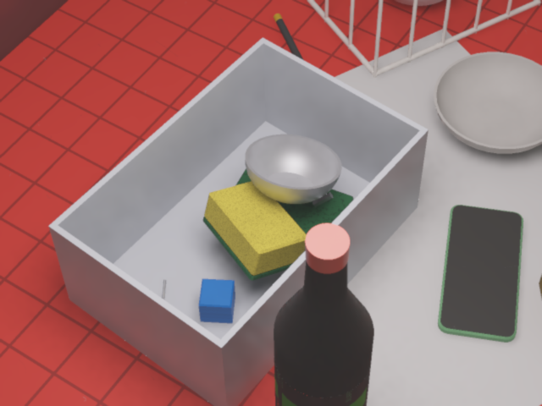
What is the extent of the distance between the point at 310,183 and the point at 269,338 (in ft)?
0.577

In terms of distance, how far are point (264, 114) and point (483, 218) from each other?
0.260 meters

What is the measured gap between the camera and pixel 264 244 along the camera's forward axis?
3.395ft

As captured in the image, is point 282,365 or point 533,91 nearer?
point 282,365

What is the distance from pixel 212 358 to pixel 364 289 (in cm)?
20.9

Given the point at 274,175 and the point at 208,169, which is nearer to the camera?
the point at 274,175

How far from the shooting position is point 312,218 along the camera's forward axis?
3.669 feet

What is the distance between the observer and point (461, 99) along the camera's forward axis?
1.246 m

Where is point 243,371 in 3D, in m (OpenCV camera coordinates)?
(-0.024, 0.148, 0.999)

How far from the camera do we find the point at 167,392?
1.040 meters

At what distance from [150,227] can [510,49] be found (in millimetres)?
468

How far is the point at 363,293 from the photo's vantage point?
1102 mm

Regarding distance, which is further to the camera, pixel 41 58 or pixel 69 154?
pixel 41 58

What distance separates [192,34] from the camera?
132.5 cm

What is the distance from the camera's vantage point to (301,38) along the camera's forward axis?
1318 mm

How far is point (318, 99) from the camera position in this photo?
1.145 metres

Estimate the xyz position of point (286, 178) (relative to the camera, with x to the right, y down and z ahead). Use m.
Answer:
(0.015, -0.023, 1.111)
